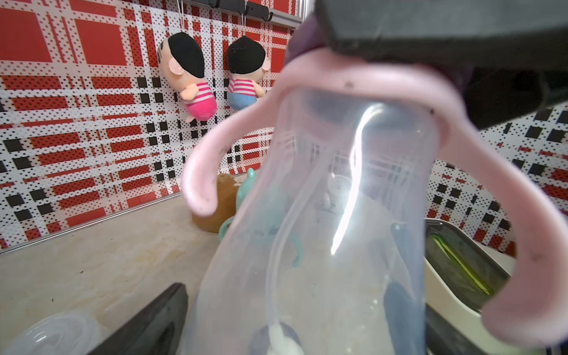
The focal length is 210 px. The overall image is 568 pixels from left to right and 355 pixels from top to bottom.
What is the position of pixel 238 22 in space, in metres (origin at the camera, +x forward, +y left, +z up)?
(0.587, 0.130, 0.412)

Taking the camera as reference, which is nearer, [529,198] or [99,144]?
[529,198]

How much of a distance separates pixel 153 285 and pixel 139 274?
0.132 feet

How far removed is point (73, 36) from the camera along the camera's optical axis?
1.277 ft

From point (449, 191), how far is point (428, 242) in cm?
28.2

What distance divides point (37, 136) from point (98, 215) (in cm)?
19.8

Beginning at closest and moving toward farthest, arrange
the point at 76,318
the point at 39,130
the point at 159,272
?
1. the point at 76,318
2. the point at 159,272
3. the point at 39,130

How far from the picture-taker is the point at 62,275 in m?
0.35

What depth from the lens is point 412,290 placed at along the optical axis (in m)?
0.06

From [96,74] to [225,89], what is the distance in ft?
0.98

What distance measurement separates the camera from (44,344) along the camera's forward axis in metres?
0.15

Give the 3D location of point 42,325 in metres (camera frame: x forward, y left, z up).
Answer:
(0.154, 0.176, -0.101)

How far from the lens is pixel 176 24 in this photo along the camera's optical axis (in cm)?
49.3

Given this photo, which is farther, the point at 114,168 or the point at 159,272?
the point at 114,168

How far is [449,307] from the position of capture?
0.28 meters

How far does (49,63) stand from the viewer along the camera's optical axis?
0.38 m

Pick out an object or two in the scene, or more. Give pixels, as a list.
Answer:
- pink handle ring (203, 171)
- clear baby bottle (322, 232)

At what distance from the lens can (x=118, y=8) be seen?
416 mm
